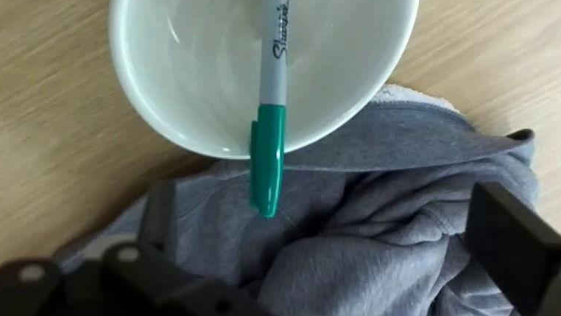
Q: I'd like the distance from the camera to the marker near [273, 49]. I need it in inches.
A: 9.3 in
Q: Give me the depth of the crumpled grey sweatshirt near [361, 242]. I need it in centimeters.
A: 32.7 cm
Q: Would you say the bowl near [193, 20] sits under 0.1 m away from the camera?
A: no
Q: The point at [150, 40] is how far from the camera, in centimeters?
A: 22.9 cm
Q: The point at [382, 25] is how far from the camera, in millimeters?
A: 247 mm
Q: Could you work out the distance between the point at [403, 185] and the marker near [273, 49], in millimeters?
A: 138 mm
